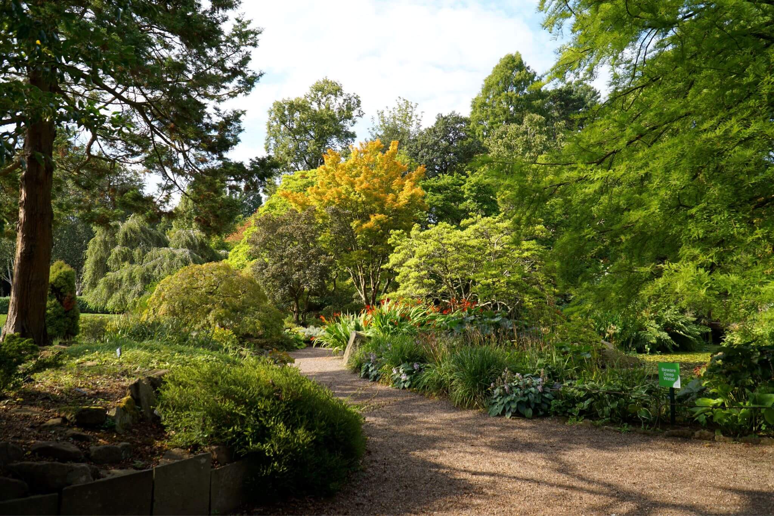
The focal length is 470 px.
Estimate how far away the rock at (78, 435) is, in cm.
305.5
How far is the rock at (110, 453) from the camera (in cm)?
292.4
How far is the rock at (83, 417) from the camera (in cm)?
332.0
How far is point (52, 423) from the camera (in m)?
3.174
